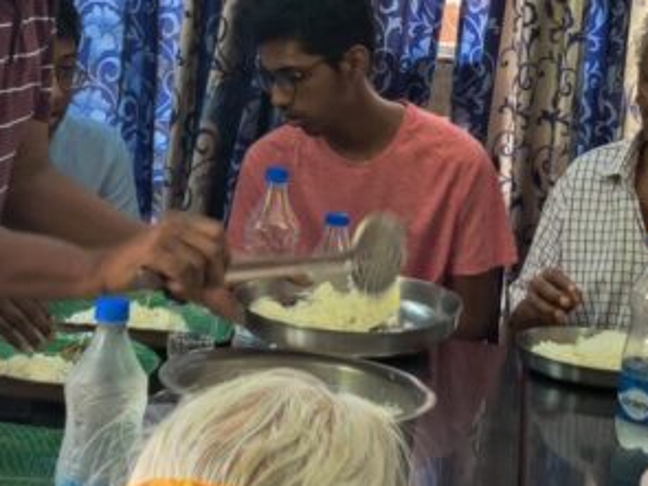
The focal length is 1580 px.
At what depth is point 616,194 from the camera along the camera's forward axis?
3589mm

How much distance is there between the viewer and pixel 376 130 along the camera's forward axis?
3.72 m

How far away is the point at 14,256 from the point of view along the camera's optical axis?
219cm

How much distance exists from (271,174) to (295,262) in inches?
24.5

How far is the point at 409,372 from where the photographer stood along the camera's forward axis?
9.42 ft

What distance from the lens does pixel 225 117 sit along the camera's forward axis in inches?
167

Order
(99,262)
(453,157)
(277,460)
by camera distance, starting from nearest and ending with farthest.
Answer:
(277,460) < (99,262) < (453,157)

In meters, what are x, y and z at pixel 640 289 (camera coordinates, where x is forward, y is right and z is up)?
(2.68, 0.54, -0.08)

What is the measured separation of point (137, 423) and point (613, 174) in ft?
5.93

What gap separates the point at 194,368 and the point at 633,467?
74 centimetres

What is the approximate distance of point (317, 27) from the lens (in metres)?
3.51

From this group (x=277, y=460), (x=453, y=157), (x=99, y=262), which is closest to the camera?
(x=277, y=460)

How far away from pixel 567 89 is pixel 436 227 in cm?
76

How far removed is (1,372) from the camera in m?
2.60

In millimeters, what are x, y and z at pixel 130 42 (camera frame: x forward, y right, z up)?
(4279, -525, 545)

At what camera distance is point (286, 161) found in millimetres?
3774

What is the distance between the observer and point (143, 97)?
4313mm

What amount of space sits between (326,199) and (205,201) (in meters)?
0.63

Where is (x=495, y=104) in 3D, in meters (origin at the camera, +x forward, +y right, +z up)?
(4.33, 0.47, 0.38)

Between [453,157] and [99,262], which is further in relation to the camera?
[453,157]

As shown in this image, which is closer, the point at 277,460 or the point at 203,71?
the point at 277,460

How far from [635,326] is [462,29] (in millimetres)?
1780
